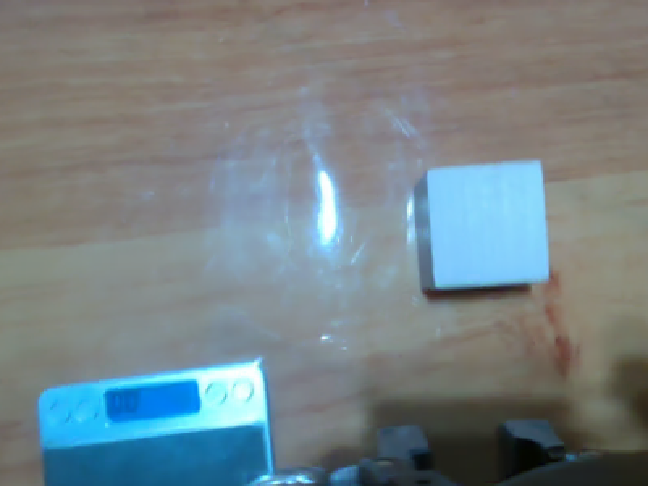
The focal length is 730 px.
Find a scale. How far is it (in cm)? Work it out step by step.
Pixel: (154, 438)
Edges: (45, 481), (271, 451)
Span in pixels = sqrt((271 - 45)^2 + (481 - 451)^2) = 228 px
Actual span: about 10.4 cm
Distance = focal length * actual span / span in pixels = 730 * 10.4 / 228 = 33.3 cm
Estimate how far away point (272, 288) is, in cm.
35.6
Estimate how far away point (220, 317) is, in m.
0.356
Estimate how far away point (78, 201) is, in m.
0.358
